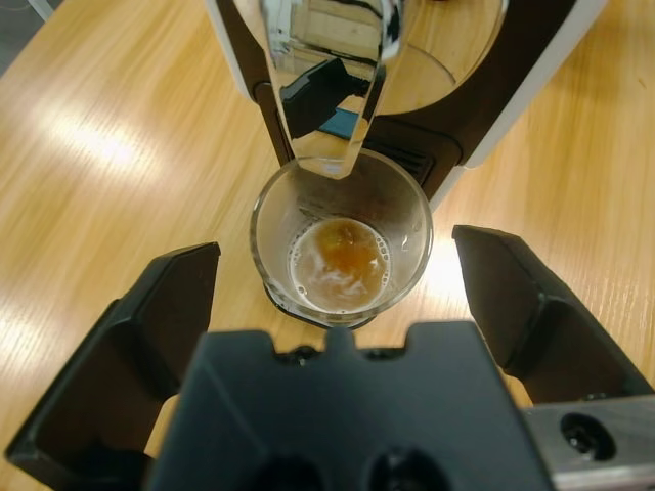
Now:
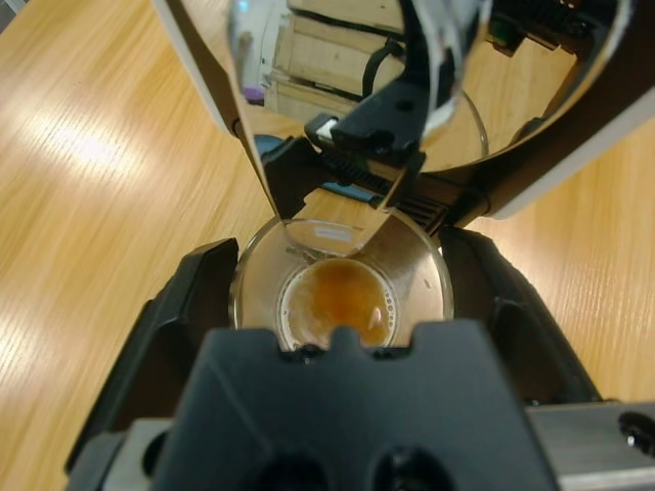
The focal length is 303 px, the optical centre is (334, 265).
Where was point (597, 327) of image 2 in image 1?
[584, 294]
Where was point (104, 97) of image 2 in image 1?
[131, 90]
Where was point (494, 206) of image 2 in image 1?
[466, 152]
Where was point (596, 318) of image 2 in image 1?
[583, 286]
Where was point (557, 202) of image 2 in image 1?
[547, 179]
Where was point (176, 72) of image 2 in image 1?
[195, 66]
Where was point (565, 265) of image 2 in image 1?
[554, 237]
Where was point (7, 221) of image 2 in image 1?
[45, 199]
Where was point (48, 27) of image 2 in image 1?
[78, 27]
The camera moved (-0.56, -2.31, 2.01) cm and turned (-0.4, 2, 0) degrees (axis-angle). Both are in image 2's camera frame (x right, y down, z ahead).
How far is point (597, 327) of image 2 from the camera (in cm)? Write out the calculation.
In image 1: (584, 294)
Lens distortion: small
Without the rotation = (584, 294) rotated by (0.4, -2, 0) degrees = (567, 291)
Parallax in y = 291 - 327 = -36 px
Pixels from centre = 291 - 265 = 26 px
Depth = (focal length · move down - pixels from centre · move ahead) / parallax = (303 · (-2.31) - 26 · 2.01) / (-36) = (-699.93 - 52.26) / (-36) = -752.19 / (-36) = 20.9 cm
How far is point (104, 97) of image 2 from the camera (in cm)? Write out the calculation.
In image 1: (131, 90)
Lens distortion: small
Without the rotation = (131, 90) rotated by (0.4, -2, 0) degrees = (114, 83)
Parallax in y = 83 - 97 = -14 px
Pixels from centre = 83 - 265 = -182 px
Depth = (focal length · move down - pixels from centre · move ahead) / parallax = (303 · (-2.31) - (-182) · 2.01) / (-14) = (-699.93 - (-365.82)) / (-14) = -334.11 / (-14) = 23.9 cm
